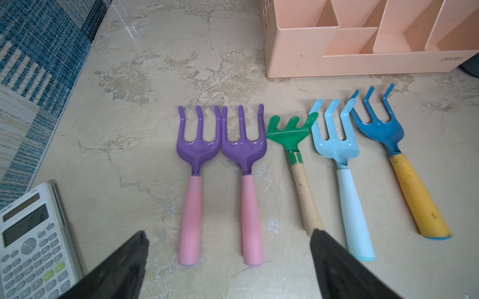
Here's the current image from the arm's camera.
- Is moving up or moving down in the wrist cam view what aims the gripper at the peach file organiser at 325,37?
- Shift up.
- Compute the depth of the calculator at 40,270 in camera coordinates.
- About 208 millimeters from the camera.
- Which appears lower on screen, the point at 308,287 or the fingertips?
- The point at 308,287 is lower in the frame.
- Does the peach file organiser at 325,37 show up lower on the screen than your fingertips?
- No.
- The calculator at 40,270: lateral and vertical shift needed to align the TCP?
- Approximately 239 millimeters to the left and 136 millimeters down.
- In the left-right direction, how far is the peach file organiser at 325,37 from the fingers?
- Something like 132 millimeters to the right.
